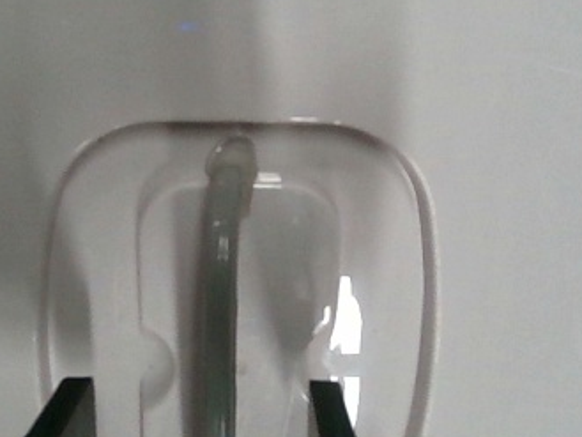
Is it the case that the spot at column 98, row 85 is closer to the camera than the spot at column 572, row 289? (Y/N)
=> Y
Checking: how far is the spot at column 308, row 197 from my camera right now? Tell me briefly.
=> About 18.8 centimeters from the camera.
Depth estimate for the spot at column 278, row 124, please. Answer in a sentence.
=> The spot at column 278, row 124 sits about 18.1 centimeters away.
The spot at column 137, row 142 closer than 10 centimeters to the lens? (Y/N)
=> N
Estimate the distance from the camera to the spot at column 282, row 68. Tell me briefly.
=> 17.2 centimeters.
